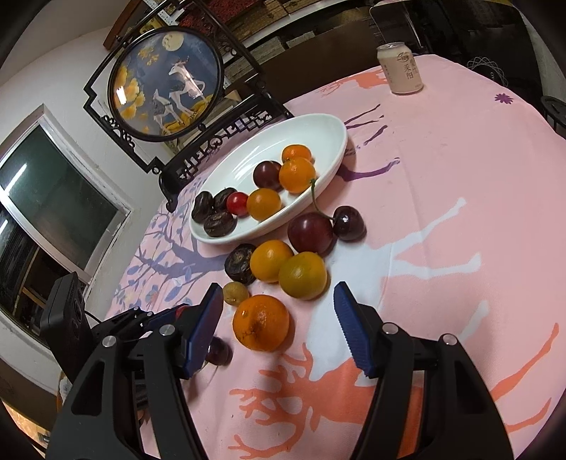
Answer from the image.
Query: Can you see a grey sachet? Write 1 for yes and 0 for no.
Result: 0
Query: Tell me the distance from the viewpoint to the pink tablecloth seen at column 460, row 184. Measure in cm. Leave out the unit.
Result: 13.6
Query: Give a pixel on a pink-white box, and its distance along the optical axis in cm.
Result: Not visible.
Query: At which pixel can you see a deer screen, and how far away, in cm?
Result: column 166, row 85, 38.0 cm
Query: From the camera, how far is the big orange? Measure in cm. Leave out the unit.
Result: 14.0
